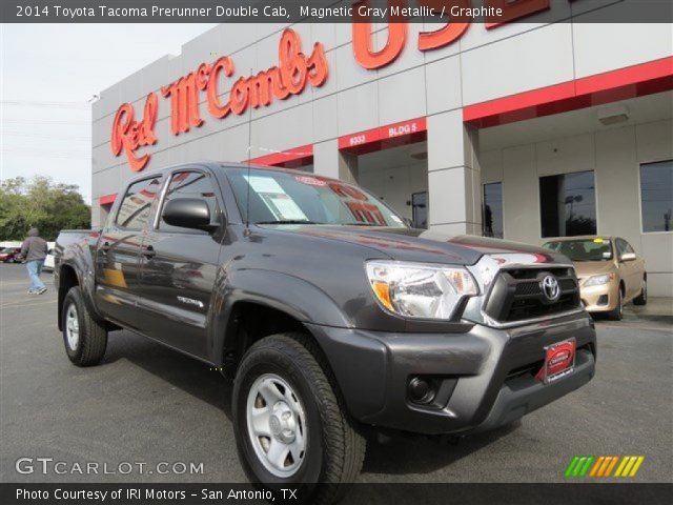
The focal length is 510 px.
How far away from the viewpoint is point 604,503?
99.7 inches

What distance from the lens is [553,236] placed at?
13.7 meters

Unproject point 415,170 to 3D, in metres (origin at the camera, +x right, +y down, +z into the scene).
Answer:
(2.59, -2.66, 16.58)

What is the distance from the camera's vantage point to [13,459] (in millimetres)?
3059

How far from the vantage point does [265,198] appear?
129 inches

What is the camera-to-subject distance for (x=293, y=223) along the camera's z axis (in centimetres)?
314

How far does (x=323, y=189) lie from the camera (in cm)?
378

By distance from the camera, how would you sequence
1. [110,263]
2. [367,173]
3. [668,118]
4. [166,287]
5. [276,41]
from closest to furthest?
[166,287] < [110,263] < [668,118] < [276,41] < [367,173]

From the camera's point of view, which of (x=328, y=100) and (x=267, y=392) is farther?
(x=328, y=100)

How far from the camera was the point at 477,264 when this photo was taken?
228 cm

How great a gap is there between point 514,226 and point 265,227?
1260 cm

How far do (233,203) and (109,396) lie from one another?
2183 millimetres

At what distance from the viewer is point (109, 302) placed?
14.1ft

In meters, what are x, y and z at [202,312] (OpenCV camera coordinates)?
(-0.81, 0.37, 3.09)

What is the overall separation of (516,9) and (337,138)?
4992 millimetres

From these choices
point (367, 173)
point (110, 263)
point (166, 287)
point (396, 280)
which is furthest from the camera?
point (367, 173)

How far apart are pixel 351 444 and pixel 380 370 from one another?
0.39m

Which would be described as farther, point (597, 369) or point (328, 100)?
point (328, 100)

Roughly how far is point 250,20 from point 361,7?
4.59 m

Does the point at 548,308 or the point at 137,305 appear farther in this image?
the point at 137,305

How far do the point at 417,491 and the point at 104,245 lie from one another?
3.34 m

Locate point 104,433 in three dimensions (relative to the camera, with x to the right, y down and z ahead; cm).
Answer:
(-155, 122, 341)

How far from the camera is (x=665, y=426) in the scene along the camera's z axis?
3516mm
